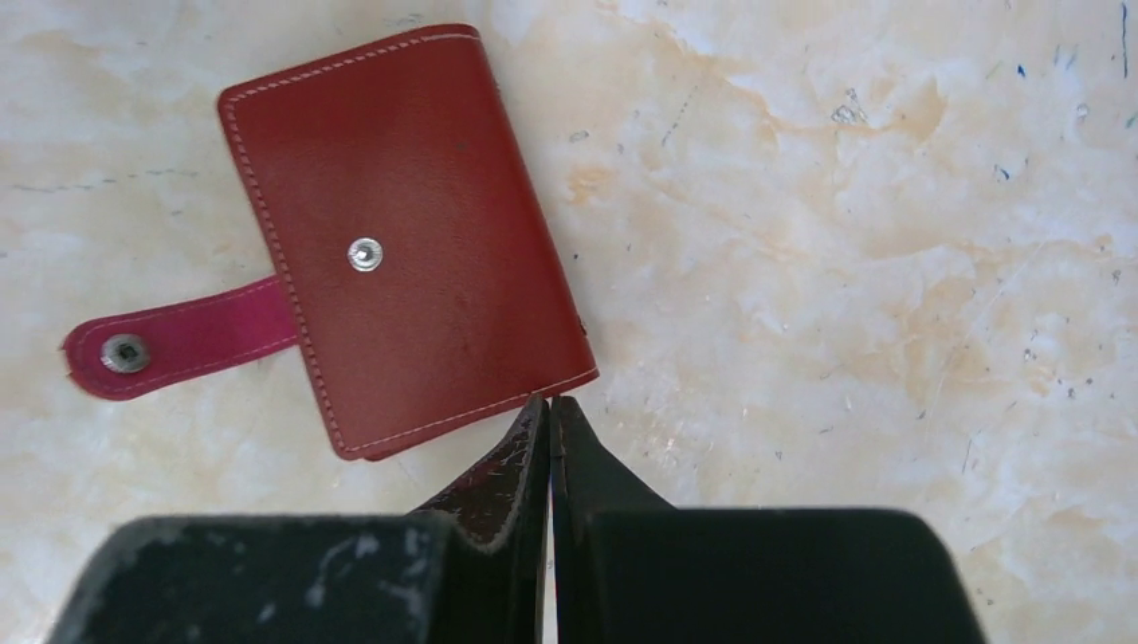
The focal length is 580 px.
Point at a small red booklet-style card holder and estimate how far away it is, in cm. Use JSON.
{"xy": [416, 295], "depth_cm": 15.6}
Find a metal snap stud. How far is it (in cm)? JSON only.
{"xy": [124, 356], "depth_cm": 13.7}
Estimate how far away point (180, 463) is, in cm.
16.9
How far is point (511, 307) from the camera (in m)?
0.158
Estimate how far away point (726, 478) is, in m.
0.184
